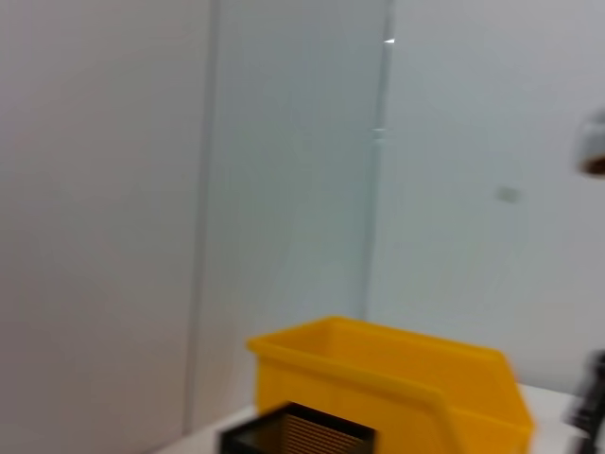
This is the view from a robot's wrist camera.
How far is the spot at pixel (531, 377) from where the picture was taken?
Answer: About 83.2 cm
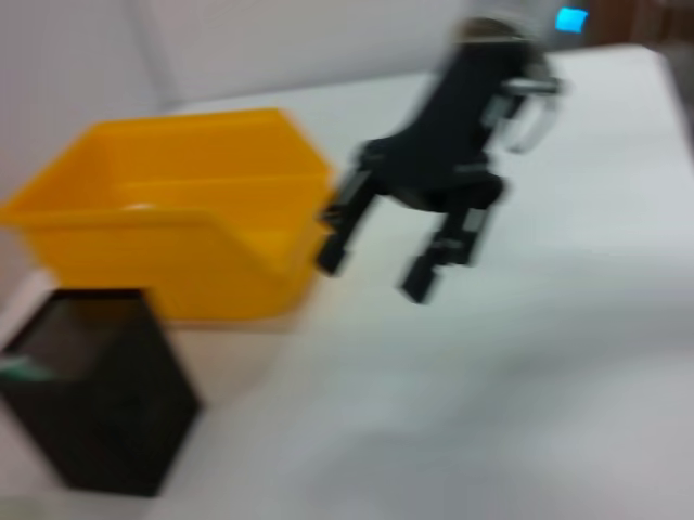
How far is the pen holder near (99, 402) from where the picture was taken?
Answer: About 36.0 cm
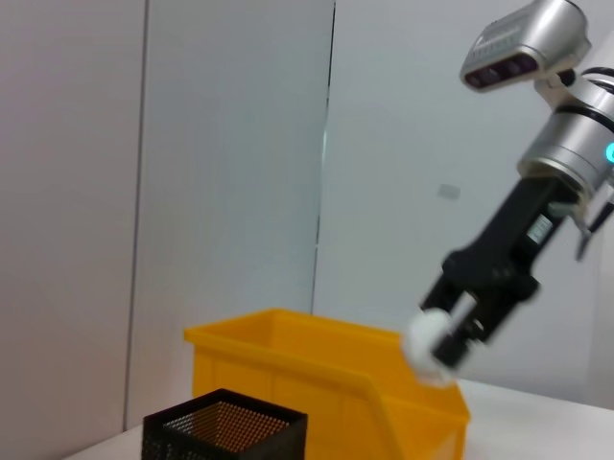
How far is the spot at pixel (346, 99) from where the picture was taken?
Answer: About 91.6 cm
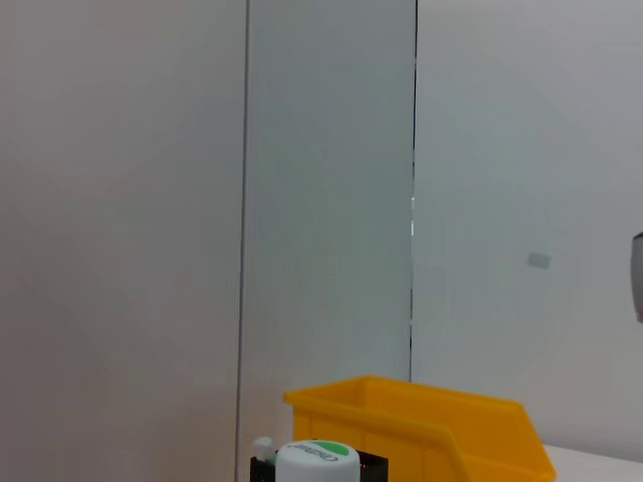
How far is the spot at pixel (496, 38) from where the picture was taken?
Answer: About 96.3 cm
